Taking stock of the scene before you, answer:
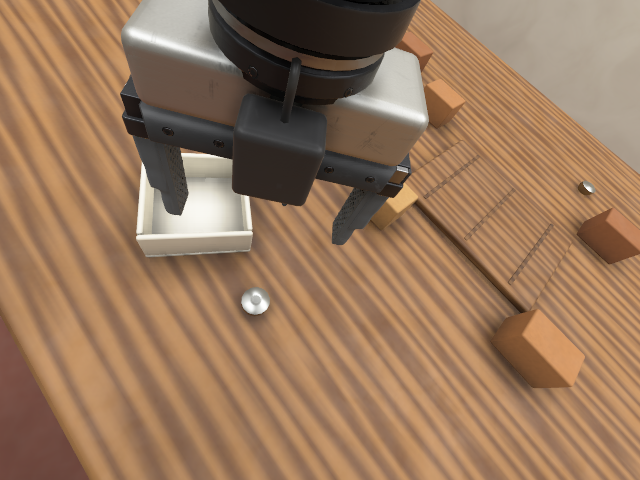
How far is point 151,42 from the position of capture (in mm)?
95

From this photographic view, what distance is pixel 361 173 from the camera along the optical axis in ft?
0.46

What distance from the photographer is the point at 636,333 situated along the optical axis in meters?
0.47

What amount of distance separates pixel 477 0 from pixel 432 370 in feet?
10.30

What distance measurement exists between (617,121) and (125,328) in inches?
124.12

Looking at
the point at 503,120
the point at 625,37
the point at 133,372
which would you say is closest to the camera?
the point at 133,372

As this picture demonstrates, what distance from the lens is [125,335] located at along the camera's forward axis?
282mm

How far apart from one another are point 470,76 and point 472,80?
0.047ft

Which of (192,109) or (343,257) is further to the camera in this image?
(343,257)

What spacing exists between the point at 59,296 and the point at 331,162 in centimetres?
30.5

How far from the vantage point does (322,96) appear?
10.0cm

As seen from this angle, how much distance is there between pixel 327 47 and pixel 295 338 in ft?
0.95

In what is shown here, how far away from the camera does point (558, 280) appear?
475 mm

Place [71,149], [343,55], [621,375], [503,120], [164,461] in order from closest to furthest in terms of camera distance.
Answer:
1. [343,55]
2. [164,461]
3. [71,149]
4. [621,375]
5. [503,120]

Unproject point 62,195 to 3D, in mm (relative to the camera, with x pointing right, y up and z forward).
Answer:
(-281, 49, 325)

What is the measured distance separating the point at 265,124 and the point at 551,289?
0.54 m

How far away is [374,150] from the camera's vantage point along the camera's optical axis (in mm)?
127

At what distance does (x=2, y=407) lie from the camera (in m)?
0.81

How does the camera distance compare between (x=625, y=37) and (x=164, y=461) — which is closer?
(x=164, y=461)

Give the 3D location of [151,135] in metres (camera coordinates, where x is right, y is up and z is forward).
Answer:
(-0.073, 0.045, 0.128)

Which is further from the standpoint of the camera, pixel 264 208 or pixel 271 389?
pixel 264 208

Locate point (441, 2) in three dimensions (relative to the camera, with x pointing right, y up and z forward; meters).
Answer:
(1.056, 2.064, 2.586)

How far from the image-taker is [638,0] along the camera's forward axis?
183.5cm
